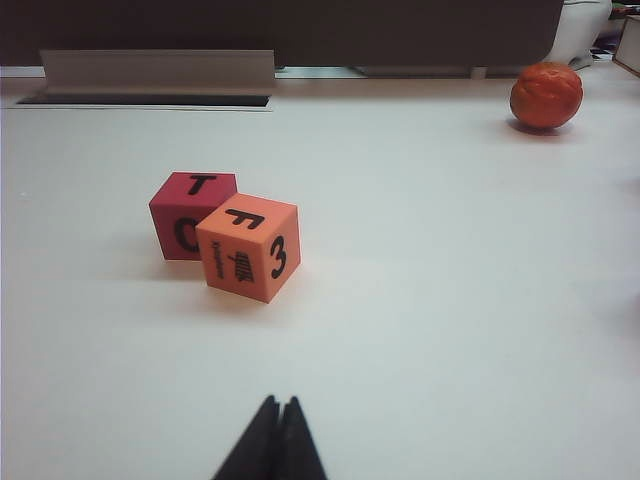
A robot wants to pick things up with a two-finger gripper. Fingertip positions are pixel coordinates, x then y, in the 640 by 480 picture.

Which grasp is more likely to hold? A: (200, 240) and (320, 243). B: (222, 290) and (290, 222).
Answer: B

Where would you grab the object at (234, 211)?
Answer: [[189, 263], [313, 243]]

